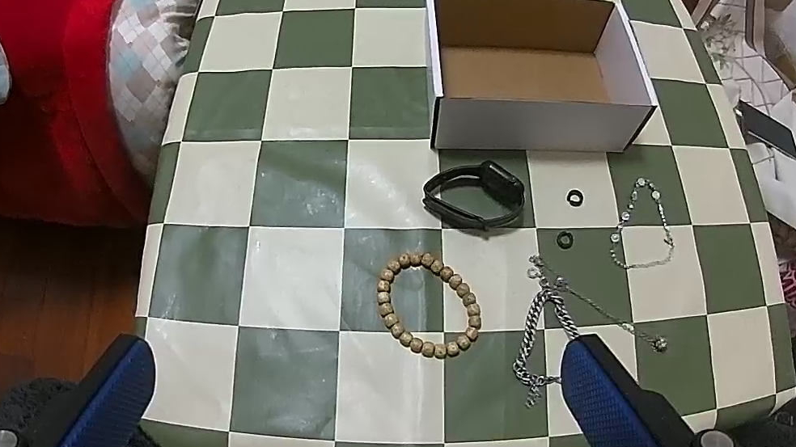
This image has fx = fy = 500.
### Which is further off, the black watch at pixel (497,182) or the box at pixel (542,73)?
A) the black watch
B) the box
B

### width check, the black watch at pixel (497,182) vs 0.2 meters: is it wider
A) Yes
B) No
B

